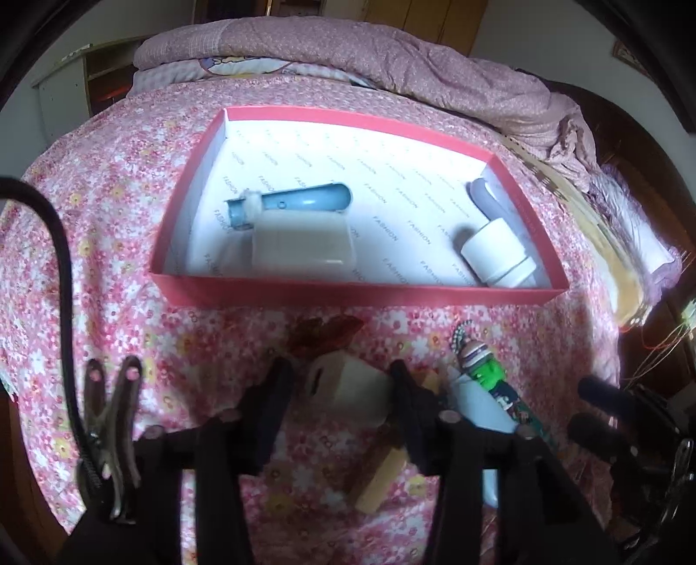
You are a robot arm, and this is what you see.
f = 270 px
How far is the white charger block @ (x=344, y=387) from the pink flowered bedspread @ (x=288, y=513) (cm)?
=> About 6.9cm.
If you measured the white charger block @ (x=344, y=387) with a tape, what would you get along its longest side (cm)?
=> I'd guess 3.7cm.
